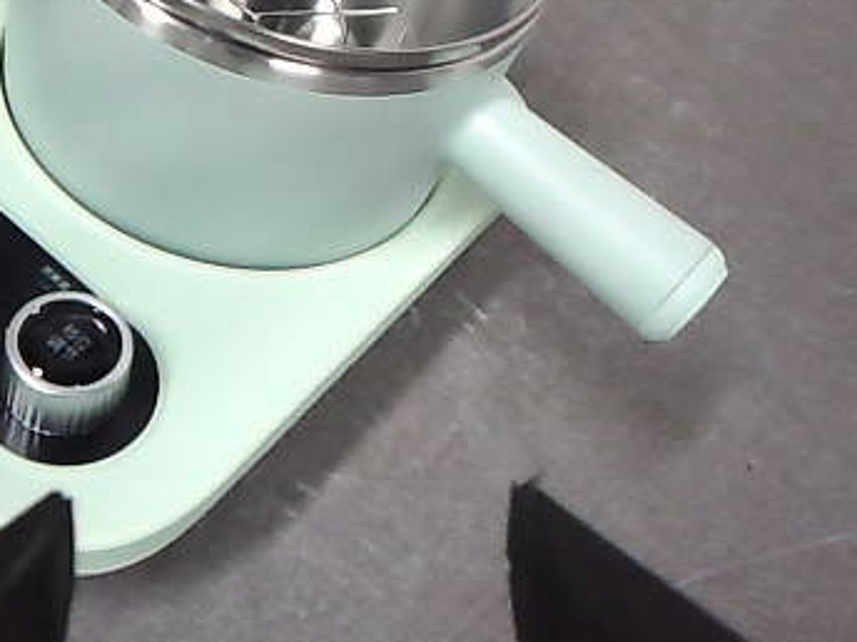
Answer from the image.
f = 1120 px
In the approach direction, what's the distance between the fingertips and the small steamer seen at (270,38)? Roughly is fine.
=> 0.17 meters.
